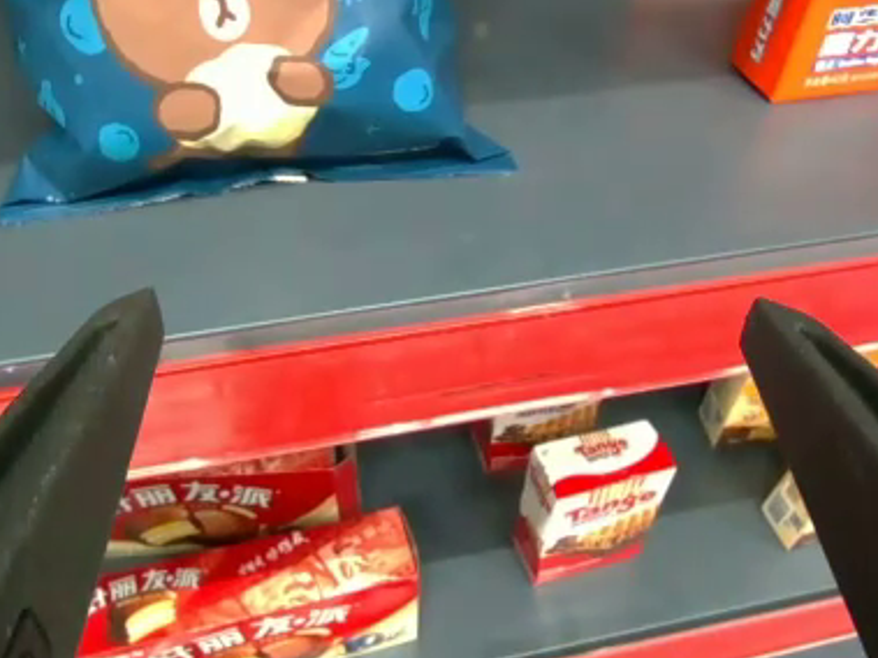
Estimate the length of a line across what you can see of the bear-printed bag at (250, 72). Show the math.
Real span ≈ 16.7 cm
Endpoints: (26, 72), (452, 72)
Span in pixels = 452 - 26 = 426 px
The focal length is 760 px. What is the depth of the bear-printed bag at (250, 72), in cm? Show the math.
Distance from the camera = focal length · real span / span in pixels = 760 · 16.7 / 426 = 29.8 cm
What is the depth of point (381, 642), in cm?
58.9
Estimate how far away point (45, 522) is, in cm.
8.1
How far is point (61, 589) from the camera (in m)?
0.085
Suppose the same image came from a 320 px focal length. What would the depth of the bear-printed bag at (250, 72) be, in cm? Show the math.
Distance from the camera = focal length · real span / span in pixels = 320 · 16.7 / 426 = 12.5 cm
